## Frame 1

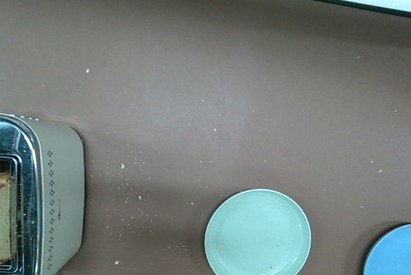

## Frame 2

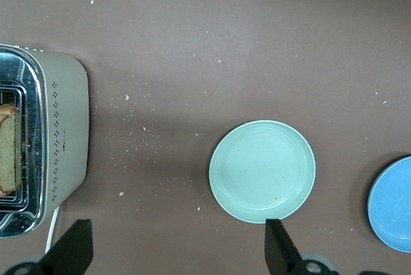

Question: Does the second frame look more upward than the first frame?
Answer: No.

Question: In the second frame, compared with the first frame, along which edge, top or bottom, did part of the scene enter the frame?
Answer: Bottom.

